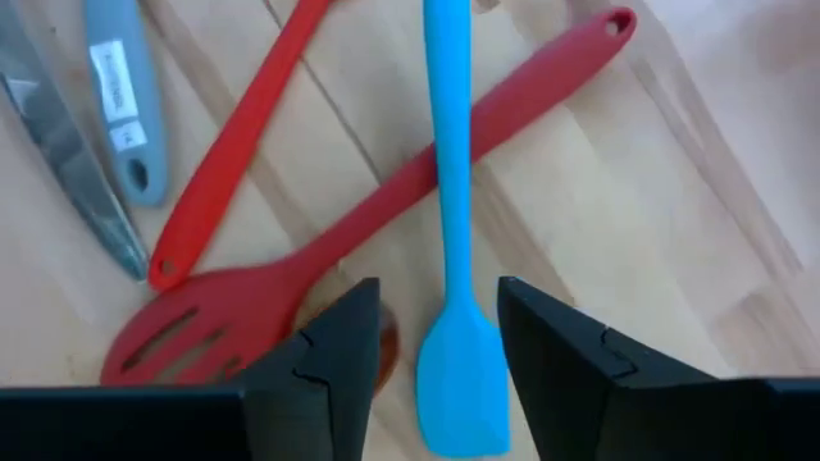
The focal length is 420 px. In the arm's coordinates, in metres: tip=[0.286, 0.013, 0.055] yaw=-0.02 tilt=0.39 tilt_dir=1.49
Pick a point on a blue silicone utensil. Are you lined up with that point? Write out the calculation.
Blue silicone utensil: pixel (123, 77)
Going straight down, the gripper lands at: (428, 276)
Offset right in the picture ≈ -0.116 m
Offset up in the picture ≈ 0.077 m
Picture right, in the arm's axes = (cos(yaw), sin(yaw)) = (cos(-0.02), sin(-0.02)) = (1.000, -0.020)
Picture up, in the arm's axes = (-sin(yaw), cos(yaw)) = (0.020, 1.000)
Move = offset right × picture right + offset up × picture up = -0.116 × (1.000, -0.020) + 0.077 × (0.020, 1.000) = (-0.114, 0.079) m
Goal = tip + move = (0.286, 0.013) + (-0.114, 0.079) = (0.172, 0.092) m
Distance to move = √((-0.114)² + 0.079²) = 0.139 m
Lined up (within 0.02 m)? 0.139 ≥ 0.02, so no
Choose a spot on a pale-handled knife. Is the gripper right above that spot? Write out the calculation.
Pale-handled knife: pixel (27, 82)
Going straight down, the gripper lands at: (428, 276)
Offset right in the picture ≈ -0.158 m
Offset up in the picture ≈ 0.077 m
Picture right, in the arm's axes = (cos(yaw), sin(yaw)) = (cos(-0.02), sin(-0.02)) = (1.000, -0.020)
Picture up, in the arm's axes = (-sin(yaw), cos(yaw)) = (0.020, 1.000)
Move = offset right × picture right + offset up × picture up = -0.158 × (1.000, -0.020) + 0.077 × (0.020, 1.000) = (-0.156, 0.080) m
Goal = tip + move = (0.286, 0.013) + (-0.156, 0.080) = (0.130, 0.093) m
Distance to move = √((-0.156)² + 0.080²) = 0.175 m
Lined up (within 0.02 m)? 0.175 ≥ 0.02, so no
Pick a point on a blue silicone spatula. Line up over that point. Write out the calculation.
Blue silicone spatula: pixel (463, 404)
Going straight down, the gripper lands at: (428, 276)
Offset right in the picture ≈ 0.015 m
Offset up in the picture ≈ -0.053 m
Picture right, in the arm's axes = (cos(yaw), sin(yaw)) = (cos(-0.02), sin(-0.02)) = (1.000, -0.020)
Picture up, in the arm's axes = (-sin(yaw), cos(yaw)) = (0.020, 1.000)
Move = offset right × picture right + offset up × picture up = 0.015 × (1.000, -0.020) + (-0.053) × (0.020, 1.000) = (0.014, -0.053) m
Goal = tip + move = (0.286, 0.013) + (0.014, -0.053) = (0.300, -0.040) m
Distance to move = √(0.014² + (-0.053)²) = 0.055 m
Already lined up (within 0.02 m)? 0.055 ≥ 0.02, so no
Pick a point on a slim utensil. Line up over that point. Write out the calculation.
Slim utensil: pixel (203, 202)
Going straight down, the gripper lands at: (428, 276)
Offset right in the picture ≈ -0.091 m
Offset up in the picture ≈ 0.030 m
Picture right, in the arm's axes = (cos(yaw), sin(yaw)) = (cos(-0.02), sin(-0.02)) = (1.000, -0.020)
Picture up, in the arm's axes = (-sin(yaw), cos(yaw)) = (0.020, 1.000)
Move = offset right × picture right + offset up × picture up = -0.091 × (1.000, -0.020) + 0.030 × (0.020, 1.000) = (-0.090, 0.032) m
Goal = tip + move = (0.286, 0.013) + (-0.090, 0.032) = (0.196, 0.045) m
Distance to move = √((-0.090)² + 0.032²) = 0.096 m
Already lined up (within 0.02 m)? 0.096 ≥ 0.02, so no
